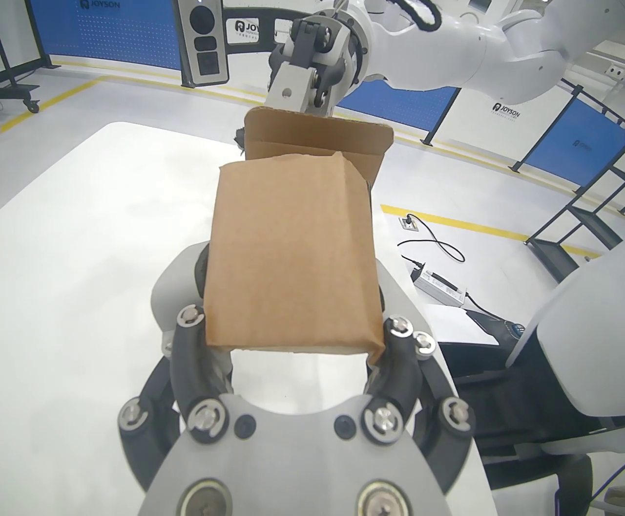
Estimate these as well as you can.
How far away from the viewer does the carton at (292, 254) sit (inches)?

4

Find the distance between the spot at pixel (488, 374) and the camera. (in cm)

58

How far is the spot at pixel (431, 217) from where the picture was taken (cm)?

177

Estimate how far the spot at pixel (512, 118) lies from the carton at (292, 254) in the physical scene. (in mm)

4064

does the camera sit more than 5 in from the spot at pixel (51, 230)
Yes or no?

yes

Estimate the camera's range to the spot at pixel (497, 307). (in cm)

129

